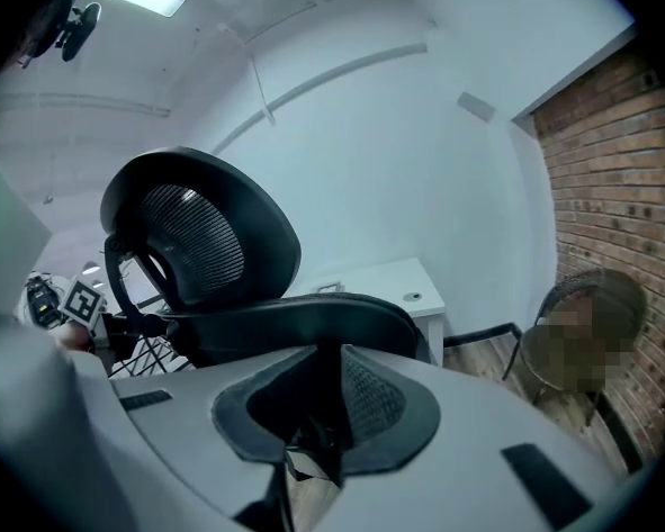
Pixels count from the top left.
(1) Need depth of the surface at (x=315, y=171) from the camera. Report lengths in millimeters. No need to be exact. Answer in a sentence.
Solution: The distance between the camera and the surface at (x=315, y=171) comes out to 1068 millimeters.
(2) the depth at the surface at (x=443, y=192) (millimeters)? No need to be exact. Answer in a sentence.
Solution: The depth of the surface at (x=443, y=192) is 873 millimeters.
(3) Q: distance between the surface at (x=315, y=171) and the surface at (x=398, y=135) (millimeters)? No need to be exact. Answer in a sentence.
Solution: The surface at (x=315, y=171) and the surface at (x=398, y=135) are 587 millimeters apart.
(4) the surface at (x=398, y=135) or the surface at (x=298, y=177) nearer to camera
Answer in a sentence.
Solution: Measured from the camera, the closer of the surface at (x=398, y=135) and the surface at (x=298, y=177) is the surface at (x=398, y=135).
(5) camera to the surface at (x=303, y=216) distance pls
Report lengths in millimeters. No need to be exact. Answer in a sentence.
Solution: The distance from the camera to the surface at (x=303, y=216) is 1189 millimeters.
